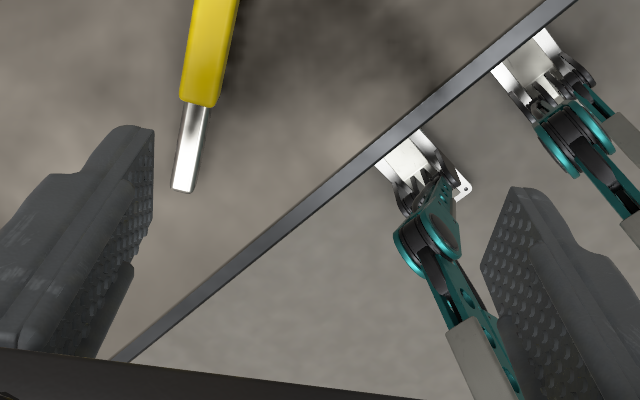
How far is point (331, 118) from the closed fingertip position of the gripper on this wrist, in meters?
0.034

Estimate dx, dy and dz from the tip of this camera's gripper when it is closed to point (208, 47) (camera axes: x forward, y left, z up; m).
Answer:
(-0.001, 0.033, 0.042)

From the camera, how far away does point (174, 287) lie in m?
0.210

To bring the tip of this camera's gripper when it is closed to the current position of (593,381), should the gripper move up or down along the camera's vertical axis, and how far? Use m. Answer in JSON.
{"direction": "down", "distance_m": 0.032}

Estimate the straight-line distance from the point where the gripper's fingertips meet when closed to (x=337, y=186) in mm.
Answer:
57

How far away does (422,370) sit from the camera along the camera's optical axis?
4.696ft

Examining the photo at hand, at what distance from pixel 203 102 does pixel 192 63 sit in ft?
0.038

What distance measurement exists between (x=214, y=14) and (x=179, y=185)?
0.056m

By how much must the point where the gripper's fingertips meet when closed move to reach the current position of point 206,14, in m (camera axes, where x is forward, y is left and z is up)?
(-0.005, 0.032, 0.050)

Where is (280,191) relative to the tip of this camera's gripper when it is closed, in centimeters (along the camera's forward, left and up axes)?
(3.5, 1.6, 0.4)

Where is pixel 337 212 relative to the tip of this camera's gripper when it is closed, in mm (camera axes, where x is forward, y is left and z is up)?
(1038, -35, -26)

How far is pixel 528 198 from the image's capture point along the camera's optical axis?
0.145m

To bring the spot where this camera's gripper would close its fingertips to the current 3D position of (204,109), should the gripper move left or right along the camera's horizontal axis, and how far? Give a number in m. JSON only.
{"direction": "left", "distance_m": 0.036}

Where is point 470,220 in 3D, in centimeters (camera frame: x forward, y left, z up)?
(119.9, -32.4, -4.4)

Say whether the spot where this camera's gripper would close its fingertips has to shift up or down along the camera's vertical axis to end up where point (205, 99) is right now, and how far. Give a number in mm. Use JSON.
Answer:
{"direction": "up", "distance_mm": 30}

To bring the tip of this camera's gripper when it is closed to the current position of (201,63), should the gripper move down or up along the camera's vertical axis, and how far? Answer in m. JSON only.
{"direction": "up", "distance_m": 0.039}

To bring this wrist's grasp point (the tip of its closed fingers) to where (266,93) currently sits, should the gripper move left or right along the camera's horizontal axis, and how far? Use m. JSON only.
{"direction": "left", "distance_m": 0.019}

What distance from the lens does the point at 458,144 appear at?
1.109 meters

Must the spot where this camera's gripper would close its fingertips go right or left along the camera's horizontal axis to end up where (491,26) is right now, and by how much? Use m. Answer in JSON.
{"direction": "right", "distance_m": 0.047}
